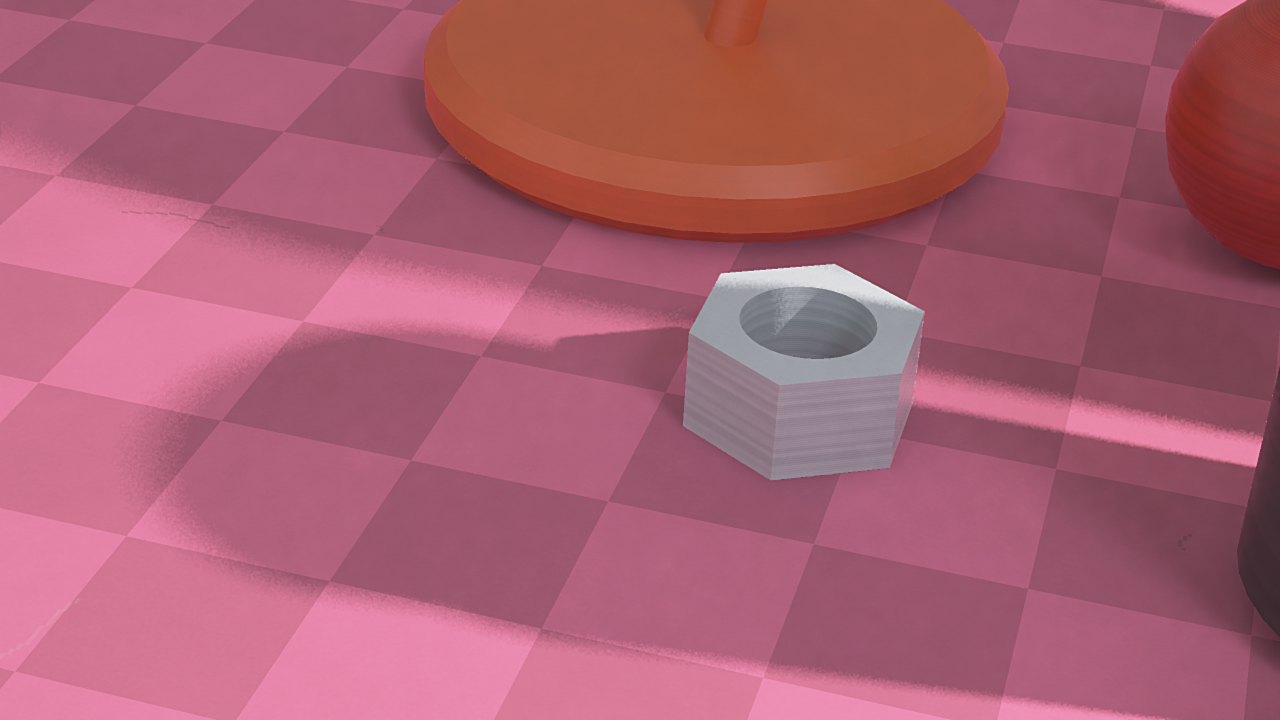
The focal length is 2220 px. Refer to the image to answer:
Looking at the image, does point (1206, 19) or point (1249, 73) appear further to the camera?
point (1206, 19)

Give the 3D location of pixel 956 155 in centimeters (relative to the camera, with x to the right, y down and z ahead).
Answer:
(6.8, -4.4, 47.5)

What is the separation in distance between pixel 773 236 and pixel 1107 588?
12.2cm

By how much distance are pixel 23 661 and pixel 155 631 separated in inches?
0.81

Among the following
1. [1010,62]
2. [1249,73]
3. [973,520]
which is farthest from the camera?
[1010,62]

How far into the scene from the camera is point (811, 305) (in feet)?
1.354

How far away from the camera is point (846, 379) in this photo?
1.263 feet

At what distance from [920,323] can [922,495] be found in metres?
0.032

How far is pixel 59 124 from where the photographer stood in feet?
1.633

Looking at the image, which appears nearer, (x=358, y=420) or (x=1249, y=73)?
(x=358, y=420)

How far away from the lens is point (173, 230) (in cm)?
46.0

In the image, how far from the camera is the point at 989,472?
1.308 ft

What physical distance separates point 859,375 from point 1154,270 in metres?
0.106

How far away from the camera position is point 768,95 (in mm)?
484

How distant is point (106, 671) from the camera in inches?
13.51

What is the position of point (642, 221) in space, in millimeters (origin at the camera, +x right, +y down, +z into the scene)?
(1, -29, 459)

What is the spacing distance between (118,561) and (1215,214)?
0.227 metres

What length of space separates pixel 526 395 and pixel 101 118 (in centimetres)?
14.7

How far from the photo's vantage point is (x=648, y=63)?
496 millimetres

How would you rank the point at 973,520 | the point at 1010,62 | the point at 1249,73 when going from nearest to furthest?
the point at 973,520, the point at 1249,73, the point at 1010,62

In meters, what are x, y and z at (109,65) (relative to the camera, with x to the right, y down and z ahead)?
(-0.125, -0.069, 0.524)

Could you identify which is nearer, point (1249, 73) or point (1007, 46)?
point (1249, 73)

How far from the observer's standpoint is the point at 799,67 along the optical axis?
1.631ft
